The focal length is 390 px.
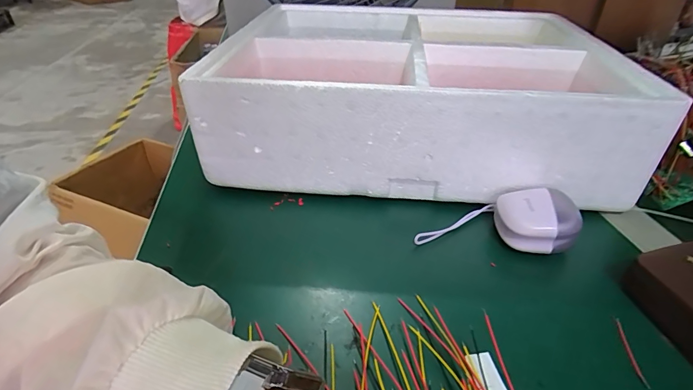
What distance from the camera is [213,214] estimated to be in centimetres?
37.4

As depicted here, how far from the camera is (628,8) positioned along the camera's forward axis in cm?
67.7

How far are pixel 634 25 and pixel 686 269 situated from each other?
0.681m

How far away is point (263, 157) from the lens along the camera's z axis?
34.4 centimetres

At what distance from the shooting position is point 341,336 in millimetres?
245

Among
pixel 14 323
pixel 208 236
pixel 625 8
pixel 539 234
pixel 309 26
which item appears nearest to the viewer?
pixel 14 323

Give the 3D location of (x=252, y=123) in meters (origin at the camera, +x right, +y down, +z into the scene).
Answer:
(-0.078, -0.059, 0.326)

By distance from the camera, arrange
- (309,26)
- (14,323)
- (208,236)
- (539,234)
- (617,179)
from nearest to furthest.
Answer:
(14,323), (539,234), (617,179), (208,236), (309,26)

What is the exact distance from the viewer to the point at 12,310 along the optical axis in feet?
0.623

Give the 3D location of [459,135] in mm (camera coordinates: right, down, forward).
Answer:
(92, -48, 313)

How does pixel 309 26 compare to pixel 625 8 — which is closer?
pixel 309 26

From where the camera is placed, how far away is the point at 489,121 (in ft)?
0.997

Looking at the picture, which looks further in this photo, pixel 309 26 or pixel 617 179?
pixel 309 26

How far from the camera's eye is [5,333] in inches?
7.30

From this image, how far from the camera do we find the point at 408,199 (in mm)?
360

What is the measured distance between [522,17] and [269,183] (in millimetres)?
449

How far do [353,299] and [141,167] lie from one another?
52.55 inches

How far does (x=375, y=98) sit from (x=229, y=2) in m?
0.407

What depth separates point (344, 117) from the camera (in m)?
0.313

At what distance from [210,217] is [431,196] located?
0.209 meters

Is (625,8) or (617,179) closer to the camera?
(617,179)

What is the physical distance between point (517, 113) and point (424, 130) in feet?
0.233

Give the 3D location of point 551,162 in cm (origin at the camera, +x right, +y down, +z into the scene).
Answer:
(17.0, -2.7, 32.0)
